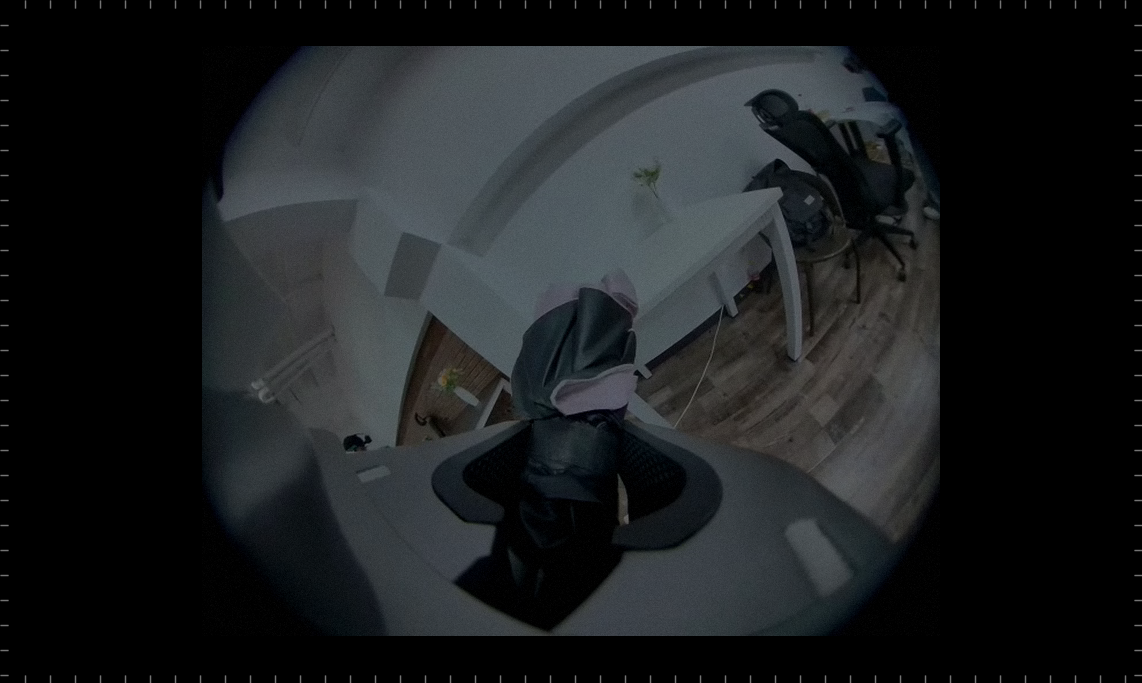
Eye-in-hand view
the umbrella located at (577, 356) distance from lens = 10 cm
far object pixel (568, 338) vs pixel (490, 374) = Pixel (490, 374)
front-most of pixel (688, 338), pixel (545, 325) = Pixel (545, 325)
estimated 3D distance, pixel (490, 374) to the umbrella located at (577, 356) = 148 cm
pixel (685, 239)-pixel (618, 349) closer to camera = Pixel (618, 349)
